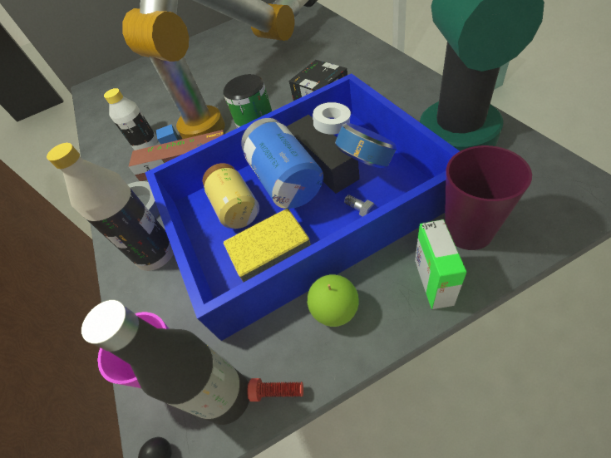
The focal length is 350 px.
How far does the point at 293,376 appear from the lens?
41.5 centimetres

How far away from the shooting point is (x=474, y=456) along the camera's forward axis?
3.268 feet

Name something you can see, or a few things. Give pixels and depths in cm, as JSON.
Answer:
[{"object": "bottle", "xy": [112, 209], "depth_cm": 44.7}, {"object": "bolt", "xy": [273, 389], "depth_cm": 39.3}, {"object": "ball", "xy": [155, 455], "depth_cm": 36.1}]

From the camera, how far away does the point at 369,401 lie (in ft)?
3.707

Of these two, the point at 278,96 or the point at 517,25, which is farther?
the point at 278,96

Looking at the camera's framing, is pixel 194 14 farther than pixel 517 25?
Yes

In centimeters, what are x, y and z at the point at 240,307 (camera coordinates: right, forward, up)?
(-7.9, 42.8, -9.7)

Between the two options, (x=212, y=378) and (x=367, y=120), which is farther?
(x=367, y=120)

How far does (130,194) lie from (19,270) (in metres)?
0.648

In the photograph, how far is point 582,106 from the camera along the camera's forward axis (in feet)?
5.742

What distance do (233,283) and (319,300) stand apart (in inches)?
6.10

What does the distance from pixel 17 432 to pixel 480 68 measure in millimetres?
969

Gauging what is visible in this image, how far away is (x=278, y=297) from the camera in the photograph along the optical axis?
0.453 m

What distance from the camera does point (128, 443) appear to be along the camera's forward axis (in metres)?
0.402

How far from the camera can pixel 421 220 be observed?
0.499 metres

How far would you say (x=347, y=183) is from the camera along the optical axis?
0.572 m

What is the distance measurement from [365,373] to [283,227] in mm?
220

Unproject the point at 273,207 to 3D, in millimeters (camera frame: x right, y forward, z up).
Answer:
(-52, 581, 35)
